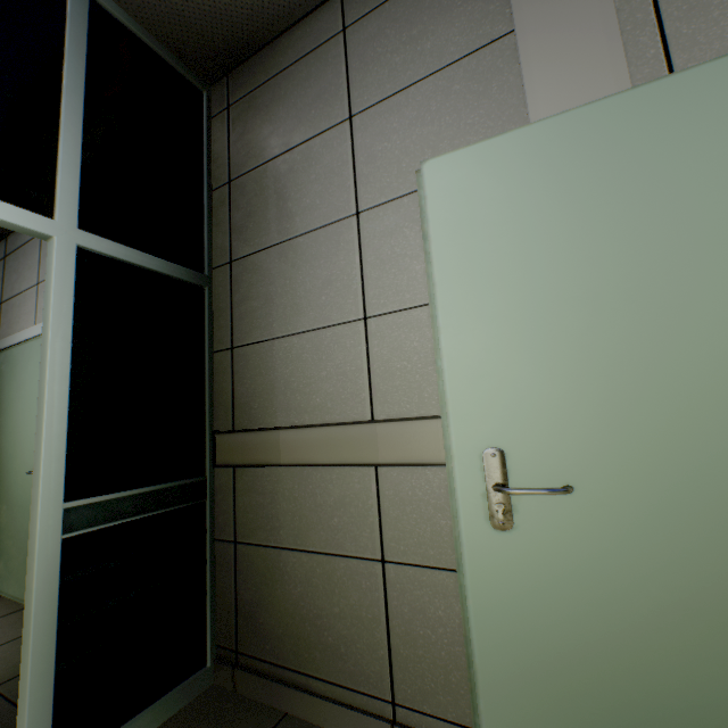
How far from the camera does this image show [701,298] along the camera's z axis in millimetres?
905

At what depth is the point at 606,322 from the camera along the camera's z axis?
98 cm

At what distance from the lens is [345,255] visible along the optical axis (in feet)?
5.40

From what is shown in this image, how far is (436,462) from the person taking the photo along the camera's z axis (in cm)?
131

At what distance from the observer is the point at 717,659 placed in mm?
822

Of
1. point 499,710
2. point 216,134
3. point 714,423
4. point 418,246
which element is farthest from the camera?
point 216,134

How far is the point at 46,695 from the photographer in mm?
1224

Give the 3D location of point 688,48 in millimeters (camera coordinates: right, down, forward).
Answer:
(990, -962, 1109)

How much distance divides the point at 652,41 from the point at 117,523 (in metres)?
2.58

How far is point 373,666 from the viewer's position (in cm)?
139

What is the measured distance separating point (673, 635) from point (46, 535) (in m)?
1.90

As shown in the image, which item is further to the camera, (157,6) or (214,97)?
(214,97)

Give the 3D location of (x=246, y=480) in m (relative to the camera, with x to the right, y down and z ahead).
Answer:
(-0.58, 0.58, 1.80)

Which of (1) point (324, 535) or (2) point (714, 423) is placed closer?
(2) point (714, 423)

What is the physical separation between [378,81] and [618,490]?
6.09 ft

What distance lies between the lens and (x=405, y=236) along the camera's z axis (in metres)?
1.51

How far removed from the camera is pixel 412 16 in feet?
5.24

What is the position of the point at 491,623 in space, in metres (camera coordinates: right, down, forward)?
(0.35, 0.72, 1.01)

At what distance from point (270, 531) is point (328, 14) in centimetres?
257

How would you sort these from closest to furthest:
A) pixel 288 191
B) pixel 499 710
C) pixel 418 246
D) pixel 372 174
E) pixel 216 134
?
pixel 499 710 → pixel 418 246 → pixel 372 174 → pixel 288 191 → pixel 216 134

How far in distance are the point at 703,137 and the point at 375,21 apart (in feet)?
4.93

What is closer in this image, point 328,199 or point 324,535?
point 324,535

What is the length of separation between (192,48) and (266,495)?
96.1 inches
